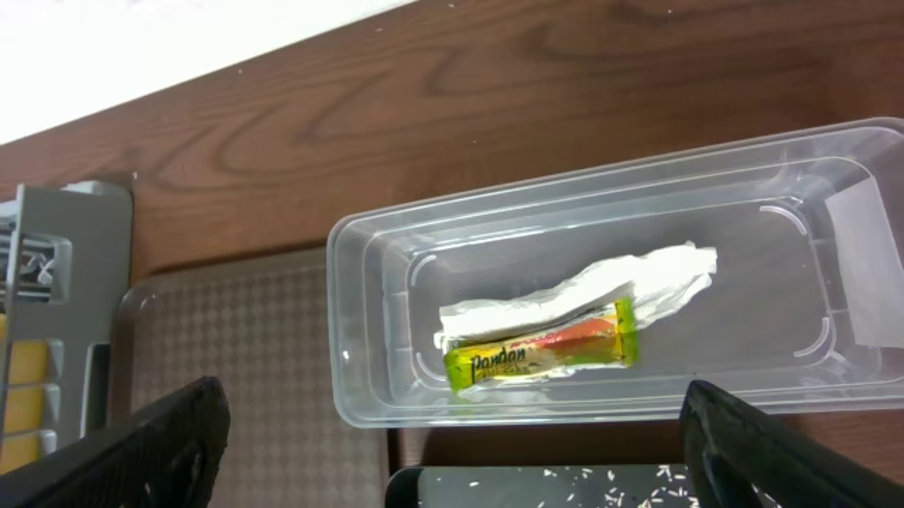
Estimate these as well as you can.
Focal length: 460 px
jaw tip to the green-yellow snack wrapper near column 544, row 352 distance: 9.2 inches
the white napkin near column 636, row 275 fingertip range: 9.9 inches
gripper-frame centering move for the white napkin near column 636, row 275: 5.0 inches right; 2.9 inches down
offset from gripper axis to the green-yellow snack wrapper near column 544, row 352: 2.6 inches right; 4.8 inches down
